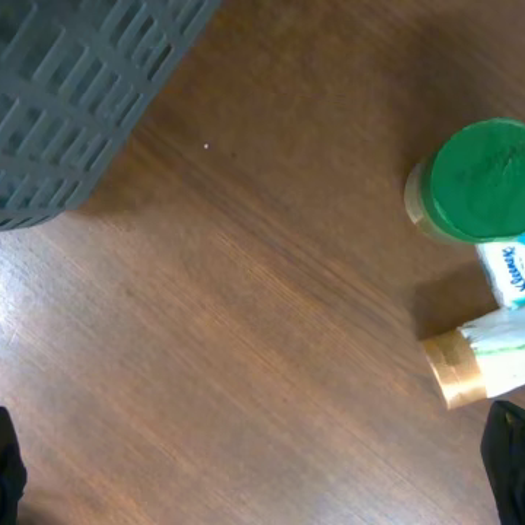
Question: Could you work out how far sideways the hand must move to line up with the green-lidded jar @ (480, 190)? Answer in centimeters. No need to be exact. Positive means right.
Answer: 12

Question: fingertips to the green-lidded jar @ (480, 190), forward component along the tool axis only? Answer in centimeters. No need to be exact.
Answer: 17

